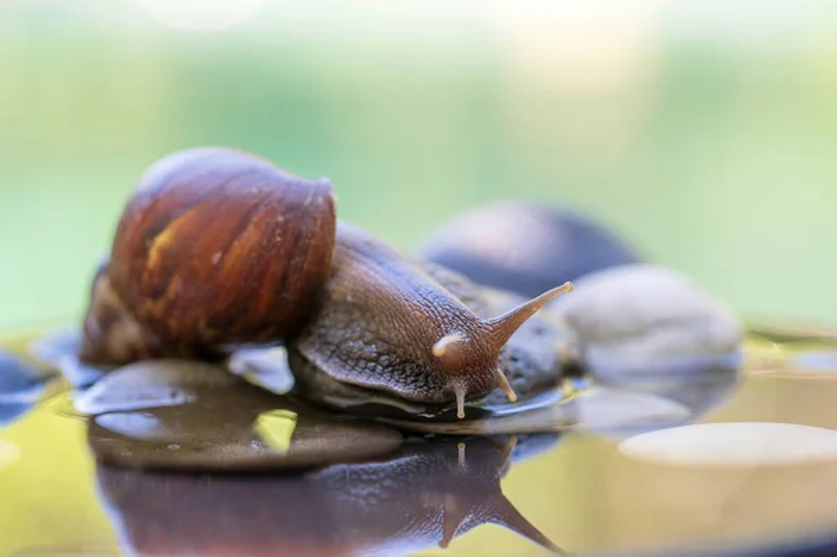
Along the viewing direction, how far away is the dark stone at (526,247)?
357 millimeters or so.
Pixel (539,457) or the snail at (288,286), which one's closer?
Pixel (539,457), by the look of it.
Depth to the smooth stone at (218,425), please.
About 254 millimeters.
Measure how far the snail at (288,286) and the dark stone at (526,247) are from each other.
About 96 millimeters apart.
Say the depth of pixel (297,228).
Approximately 275 millimeters.
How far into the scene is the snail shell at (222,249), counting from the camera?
It's 274 millimeters away.
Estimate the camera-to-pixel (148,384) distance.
Pixel (148,384) sits about 274 millimeters away.
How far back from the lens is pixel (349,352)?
Somewhere near 270 millimeters.
